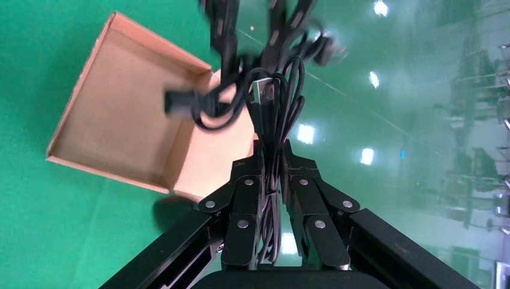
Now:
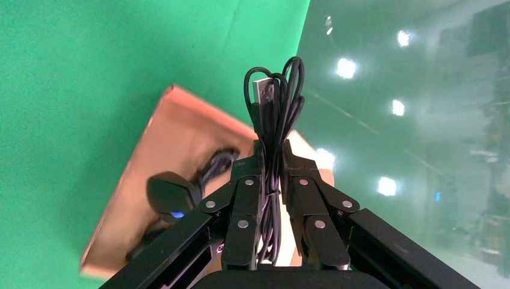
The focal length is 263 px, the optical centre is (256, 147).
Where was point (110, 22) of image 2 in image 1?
out of view
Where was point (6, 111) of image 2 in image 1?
out of view
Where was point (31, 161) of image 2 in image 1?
out of view
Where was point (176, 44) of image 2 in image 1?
out of view
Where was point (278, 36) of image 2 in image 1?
out of view
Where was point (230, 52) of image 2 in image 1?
out of view
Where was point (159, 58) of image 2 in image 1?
out of view
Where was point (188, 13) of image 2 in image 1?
out of view
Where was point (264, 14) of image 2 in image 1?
out of view
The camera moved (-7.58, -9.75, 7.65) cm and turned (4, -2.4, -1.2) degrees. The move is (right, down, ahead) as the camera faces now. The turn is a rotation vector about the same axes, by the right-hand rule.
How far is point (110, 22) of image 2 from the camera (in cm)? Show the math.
Same point in image 1: out of view, so can't triangulate
Estimated depth ≈ 35.2 cm
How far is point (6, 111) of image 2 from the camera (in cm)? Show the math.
Same point in image 1: out of view, so can't triangulate
Estimated depth ≈ 28.5 cm
